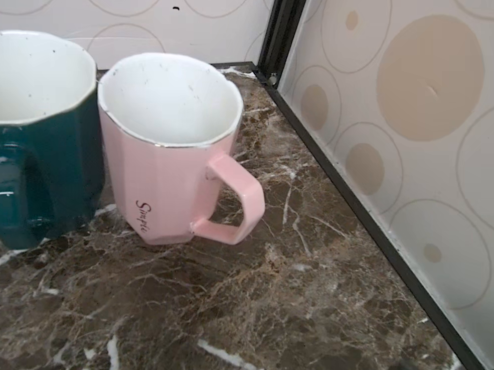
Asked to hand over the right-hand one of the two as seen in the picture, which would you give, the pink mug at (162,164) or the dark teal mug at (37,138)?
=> the pink mug
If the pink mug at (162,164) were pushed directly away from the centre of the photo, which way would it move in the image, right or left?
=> left
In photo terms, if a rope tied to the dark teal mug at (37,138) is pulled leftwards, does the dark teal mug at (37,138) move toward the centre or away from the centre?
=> away from the centre
